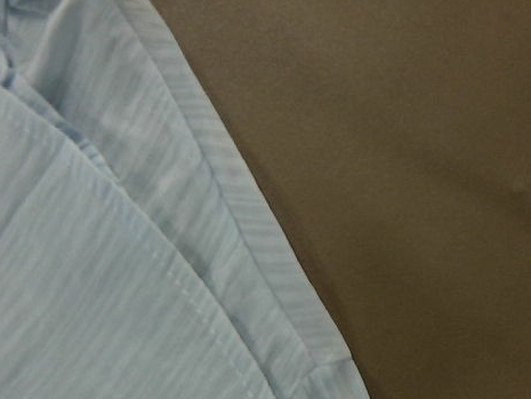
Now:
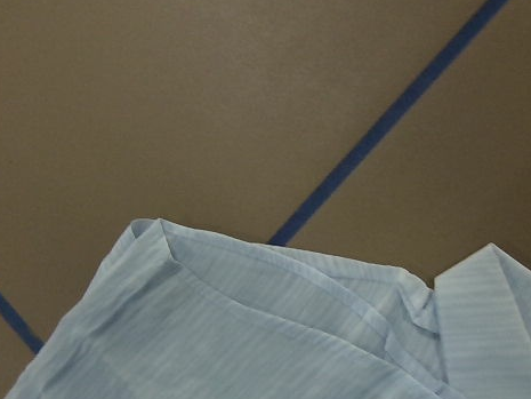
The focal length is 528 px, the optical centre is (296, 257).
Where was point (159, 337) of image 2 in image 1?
out of view
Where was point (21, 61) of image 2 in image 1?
out of view
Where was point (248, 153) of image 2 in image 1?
out of view
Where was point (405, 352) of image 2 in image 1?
out of view
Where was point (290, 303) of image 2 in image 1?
out of view
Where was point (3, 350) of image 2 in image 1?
out of view
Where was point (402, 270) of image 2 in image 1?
out of view
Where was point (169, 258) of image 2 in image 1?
out of view
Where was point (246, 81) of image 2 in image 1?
out of view
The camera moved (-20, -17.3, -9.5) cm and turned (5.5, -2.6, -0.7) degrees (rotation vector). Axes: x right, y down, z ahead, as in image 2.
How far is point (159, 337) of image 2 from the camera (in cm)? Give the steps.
Match in image 1: out of view, so can't triangulate
Estimated depth ~ 33.3 cm
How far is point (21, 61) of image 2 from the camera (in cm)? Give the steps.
Match in image 1: out of view, so can't triangulate
Estimated depth ~ 38.4 cm
